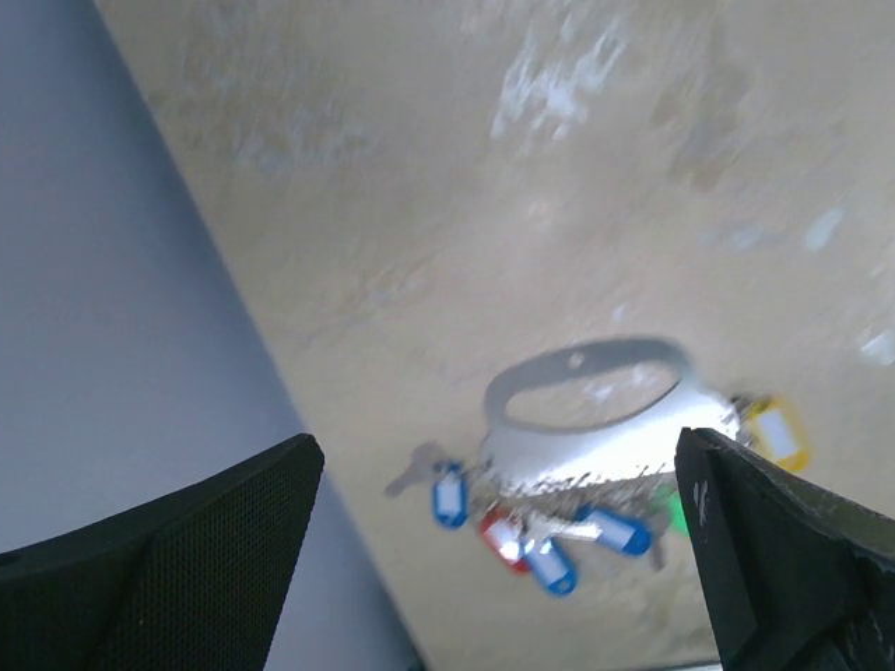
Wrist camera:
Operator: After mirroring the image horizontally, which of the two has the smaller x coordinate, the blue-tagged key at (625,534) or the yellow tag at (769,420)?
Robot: the yellow tag
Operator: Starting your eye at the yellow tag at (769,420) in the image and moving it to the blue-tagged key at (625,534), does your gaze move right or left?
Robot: left
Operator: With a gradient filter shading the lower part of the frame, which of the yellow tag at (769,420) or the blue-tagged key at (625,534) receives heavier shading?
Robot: the blue-tagged key
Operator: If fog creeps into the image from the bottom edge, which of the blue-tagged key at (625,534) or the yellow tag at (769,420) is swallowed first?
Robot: the blue-tagged key
